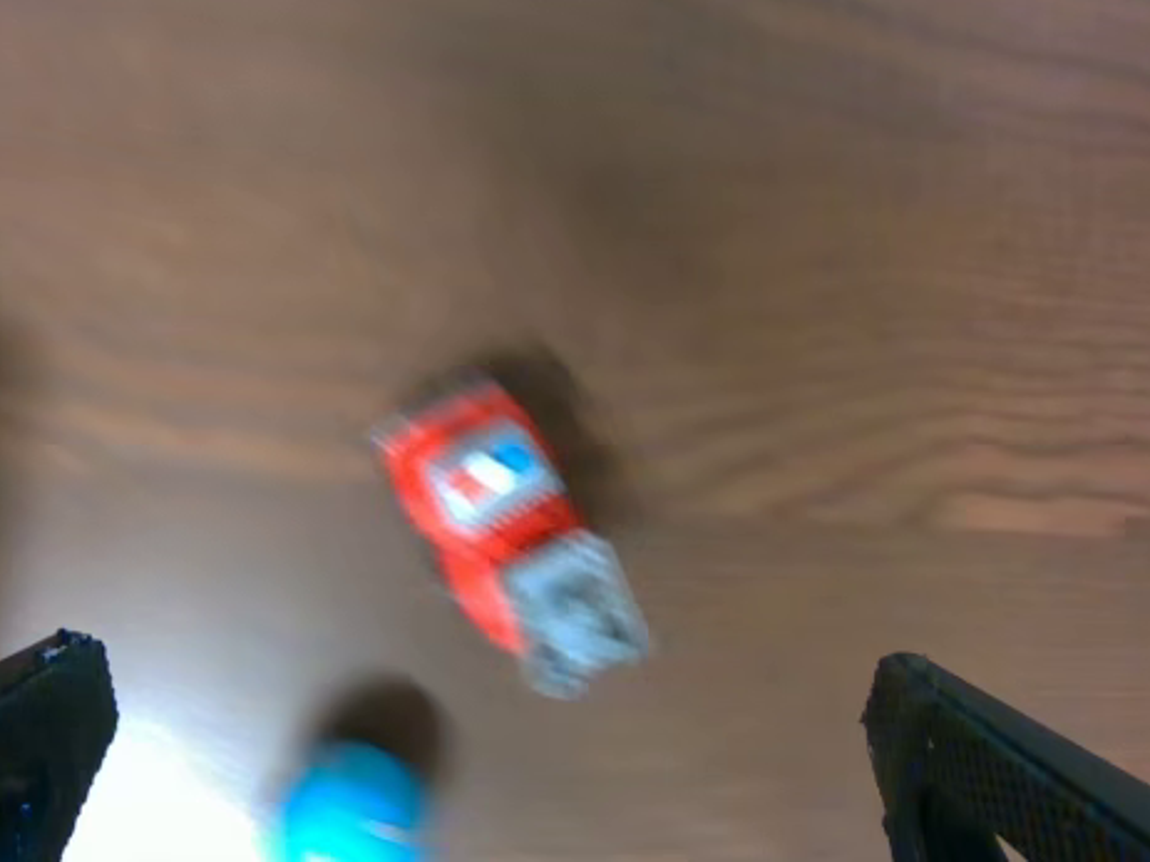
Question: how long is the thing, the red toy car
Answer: It's about 11.7 cm long.

